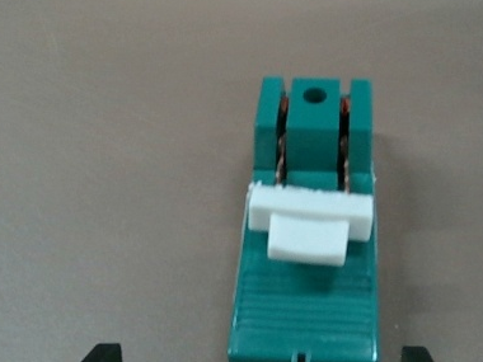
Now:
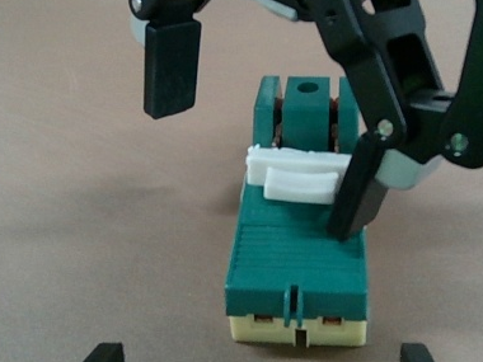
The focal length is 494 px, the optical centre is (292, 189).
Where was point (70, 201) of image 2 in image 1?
[59, 207]
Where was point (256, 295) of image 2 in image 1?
[261, 361]
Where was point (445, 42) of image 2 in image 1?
out of view
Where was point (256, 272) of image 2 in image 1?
[260, 334]
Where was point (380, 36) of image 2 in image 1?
moved
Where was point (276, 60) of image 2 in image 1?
[277, 15]
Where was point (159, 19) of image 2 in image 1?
moved
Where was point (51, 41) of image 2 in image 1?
out of view
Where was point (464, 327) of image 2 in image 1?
out of view
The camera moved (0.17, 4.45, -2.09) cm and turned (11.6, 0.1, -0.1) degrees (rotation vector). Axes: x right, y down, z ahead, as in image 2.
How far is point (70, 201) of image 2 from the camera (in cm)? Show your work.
Same point in image 1: (59, 207)
Lens distortion: small
Corrected for the turn = (59, 207) rotated by (-11.6, -0.1, 0.1) degrees = (51, 309)
Shift in y = 309 - 201 = 108 px
Pixels from centre = 309 - 189 = 120 px
Depth = (focal length * move down - pixels from centre * move ahead) / shift = (494 * 4.45 - 120 * (-2.09)) / 108 = (2198.3 - (-250.8)) / 108 = 2449.1 / 108 = 22.7 cm
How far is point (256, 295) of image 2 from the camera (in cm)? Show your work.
Same point in image 1: (261, 361)
Lens distortion: small
Corrected for the turn = (261, 361) rotated by (-11.6, -0.1, 0.1) degrees = (257, 483)
Shift in y = 483 - 295 = 188 px
Pixels from centre = 483 - 189 = 294 px
Depth = (focal length * move down - pixels from centre * move ahead) / shift = (494 * 4.45 - 294 * (-2.09)) / 188 = (2198.3 - (-614.46)) / 188 = 2812.76 / 188 = 15.0 cm
